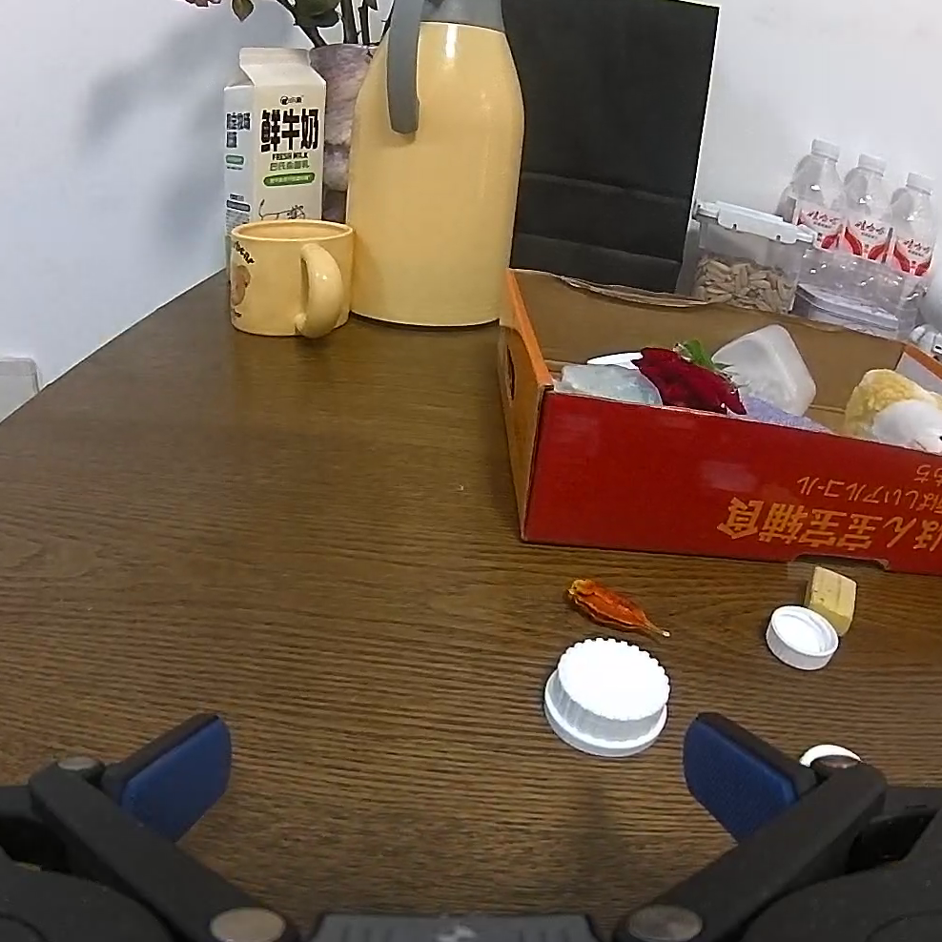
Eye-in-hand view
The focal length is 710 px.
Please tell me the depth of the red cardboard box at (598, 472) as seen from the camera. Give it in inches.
I'd say 11.2 inches.

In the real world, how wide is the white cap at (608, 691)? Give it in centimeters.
Something like 3.9 centimeters.

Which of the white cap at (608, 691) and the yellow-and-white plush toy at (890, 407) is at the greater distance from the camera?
The yellow-and-white plush toy, I'd say.

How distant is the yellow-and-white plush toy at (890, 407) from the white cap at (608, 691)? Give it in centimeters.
Somewhere around 27.7 centimeters.

